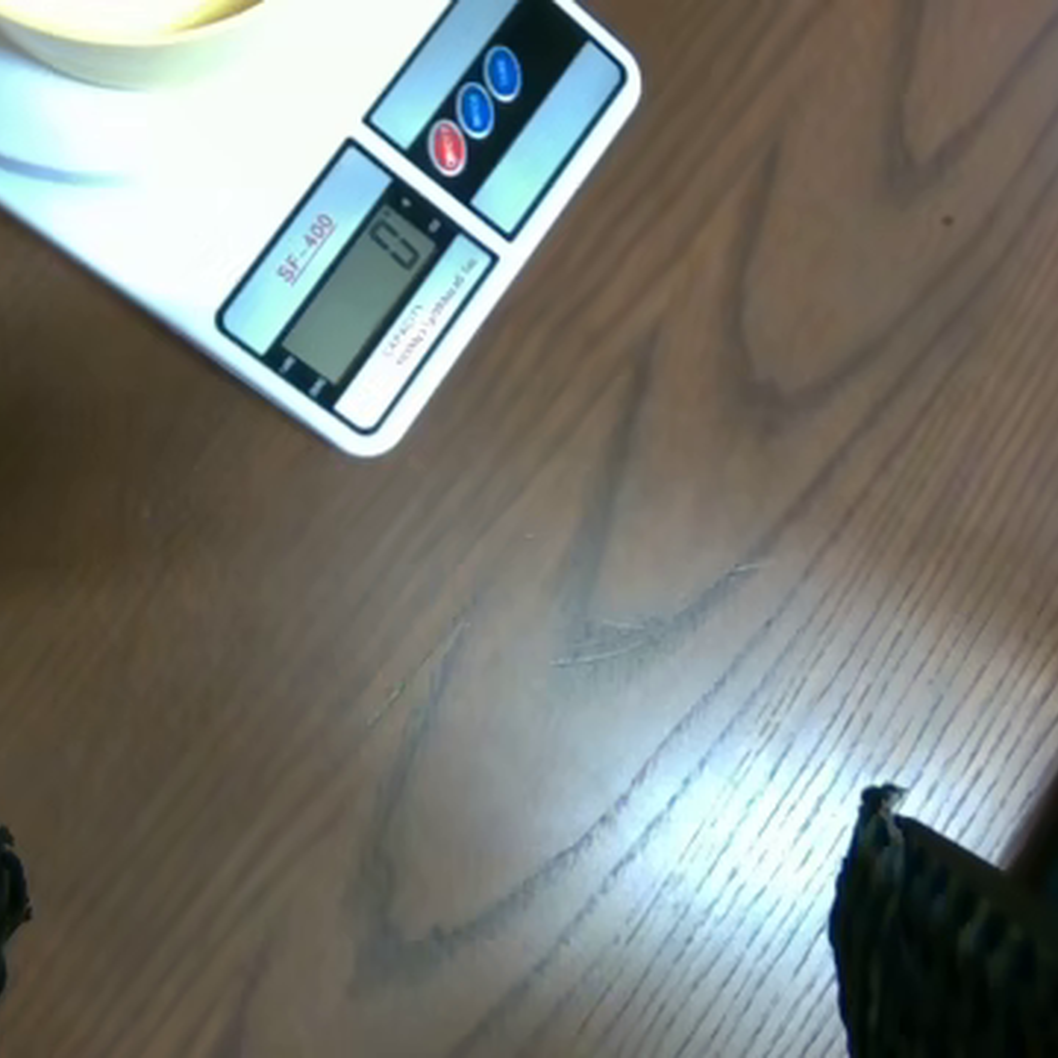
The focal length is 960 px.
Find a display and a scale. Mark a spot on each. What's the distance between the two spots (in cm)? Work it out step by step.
Display: at (386, 260), depth ≈ 27.7 cm
Scale: at (315, 195), depth ≈ 27.1 cm
Gap in the image plane ≈ 2.6 cm
Depth gap = 27.7 − 27.1 = 0.6 cm
Straight-line distance = √(gap in the image plane² + depth gap²) = √(2.6² + 0.6²) = 2.7 cm
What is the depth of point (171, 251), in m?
0.264
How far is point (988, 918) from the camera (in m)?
0.079
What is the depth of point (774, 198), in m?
0.314
